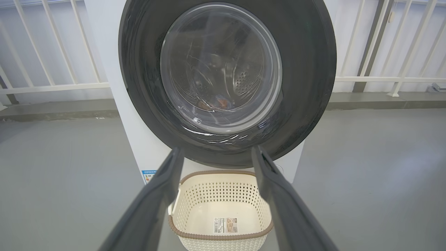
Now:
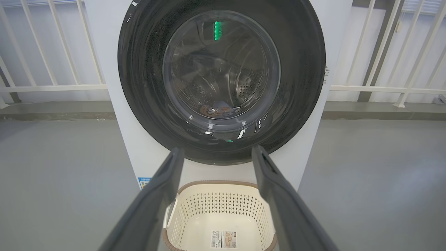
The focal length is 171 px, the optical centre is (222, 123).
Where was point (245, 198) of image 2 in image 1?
[245, 187]
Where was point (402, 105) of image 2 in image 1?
[396, 94]
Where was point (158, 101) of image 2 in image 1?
[158, 97]
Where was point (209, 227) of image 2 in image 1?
[211, 215]
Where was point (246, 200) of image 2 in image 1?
[245, 188]
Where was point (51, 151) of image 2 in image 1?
[53, 150]
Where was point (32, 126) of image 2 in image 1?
[32, 126]
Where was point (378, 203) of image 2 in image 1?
[371, 187]
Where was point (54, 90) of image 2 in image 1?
[51, 90]
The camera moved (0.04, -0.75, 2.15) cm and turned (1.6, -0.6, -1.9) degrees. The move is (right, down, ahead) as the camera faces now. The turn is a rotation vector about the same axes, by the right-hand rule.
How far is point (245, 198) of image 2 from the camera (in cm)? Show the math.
Match in image 1: (245, 187)
Lens distortion: small
Without the rotation = (245, 187) rotated by (-1.6, 0.6, 1.9) degrees = (245, 193)
Disparity in y = 193 − 198 = -5 px, too small to triangulate
Estimated depth ≈ 54.1 cm
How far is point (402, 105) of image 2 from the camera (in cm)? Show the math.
Match in image 1: (396, 94)
Lens distortion: too large to triangulate
Estimated depth ≈ 126.3 cm
